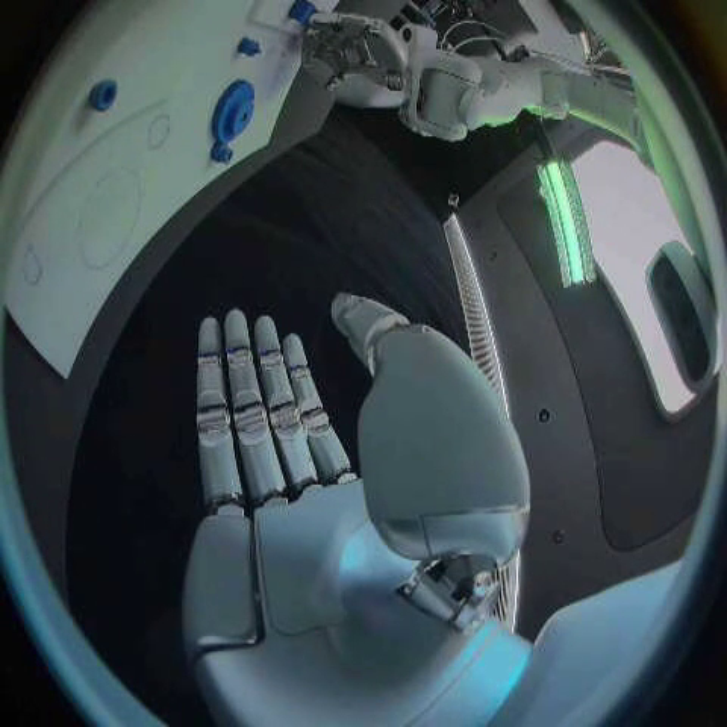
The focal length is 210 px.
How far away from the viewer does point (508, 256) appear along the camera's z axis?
1.759 m

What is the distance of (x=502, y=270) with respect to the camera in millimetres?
1810
